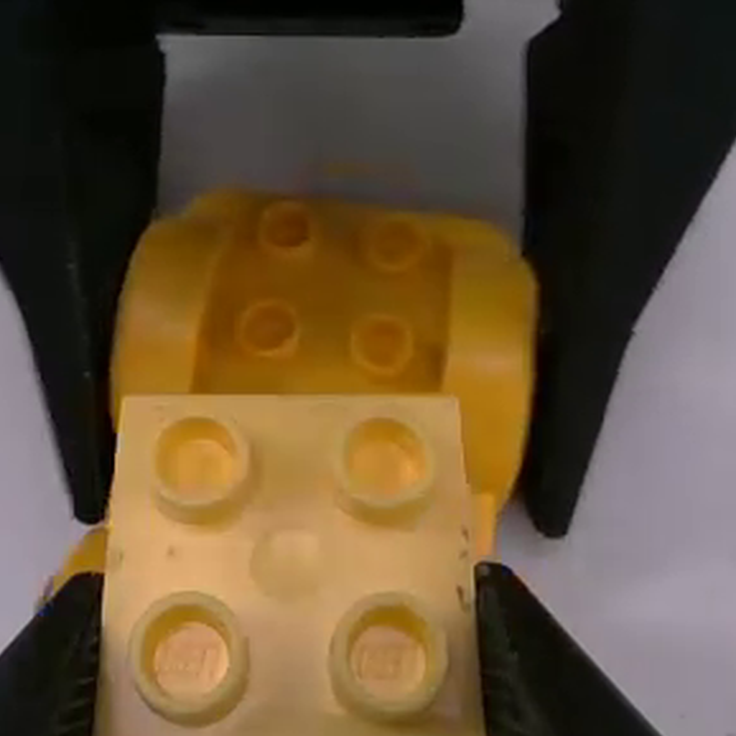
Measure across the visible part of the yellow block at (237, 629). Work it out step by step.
Actual size ≈ 3.1 cm
Edges: (103, 629), (474, 629)
Size in pixels = 474 − 103 = 371 px
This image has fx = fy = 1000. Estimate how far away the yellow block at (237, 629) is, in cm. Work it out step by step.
Distance = focal length × actual size / size in pixels = 1000 × 3.1 / 371 = 8.4 cm
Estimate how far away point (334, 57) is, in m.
0.194
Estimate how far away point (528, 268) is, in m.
0.130
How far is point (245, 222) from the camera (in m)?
0.134
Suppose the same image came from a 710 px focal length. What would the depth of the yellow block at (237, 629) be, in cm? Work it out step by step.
Distance = focal length × actual size / size in pixels = 710 × 3.1 / 371 = 5.9 cm
